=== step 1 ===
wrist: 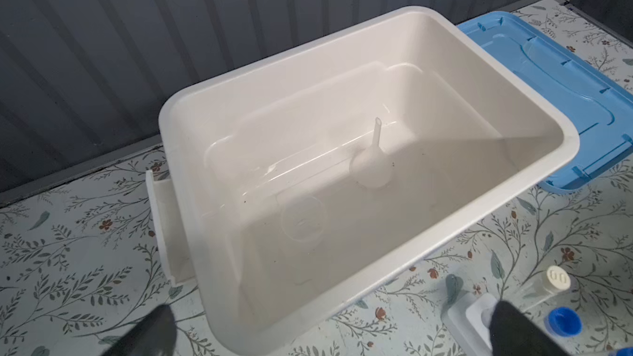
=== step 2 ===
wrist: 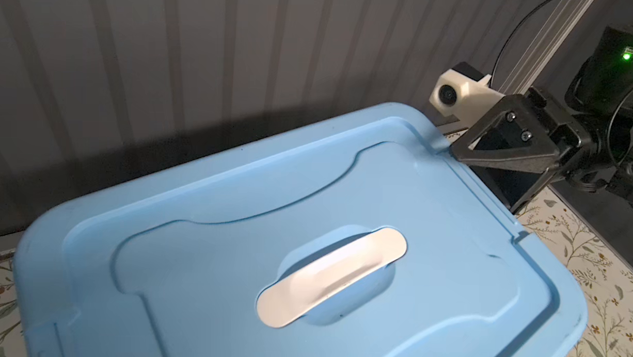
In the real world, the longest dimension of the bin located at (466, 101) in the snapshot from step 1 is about 34 cm.
